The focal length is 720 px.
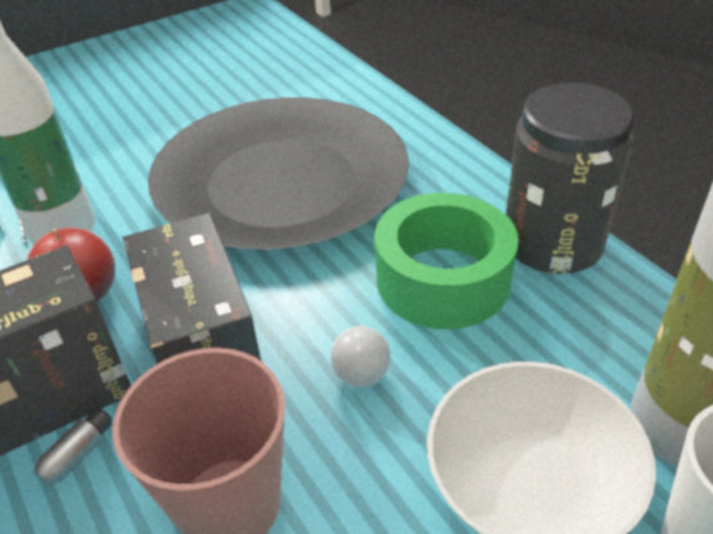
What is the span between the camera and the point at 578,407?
0.474 metres

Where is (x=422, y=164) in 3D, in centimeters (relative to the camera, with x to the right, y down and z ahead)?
(6.5, -10.1, 71.2)

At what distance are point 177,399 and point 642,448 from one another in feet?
0.924

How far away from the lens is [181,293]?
490mm

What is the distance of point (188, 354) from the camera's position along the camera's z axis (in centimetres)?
41.5

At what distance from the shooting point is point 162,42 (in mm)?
929

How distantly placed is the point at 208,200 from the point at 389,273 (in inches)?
8.67

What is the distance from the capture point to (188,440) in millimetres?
445

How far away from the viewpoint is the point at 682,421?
43.2cm

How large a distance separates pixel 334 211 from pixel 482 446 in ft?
0.885

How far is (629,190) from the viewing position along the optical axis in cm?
210.8

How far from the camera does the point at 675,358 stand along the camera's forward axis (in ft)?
1.360

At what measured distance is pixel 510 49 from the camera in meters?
2.783

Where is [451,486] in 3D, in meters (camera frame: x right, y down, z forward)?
(0.057, 0.133, 0.434)

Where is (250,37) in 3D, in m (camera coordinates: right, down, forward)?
(-0.136, -0.294, 0.931)
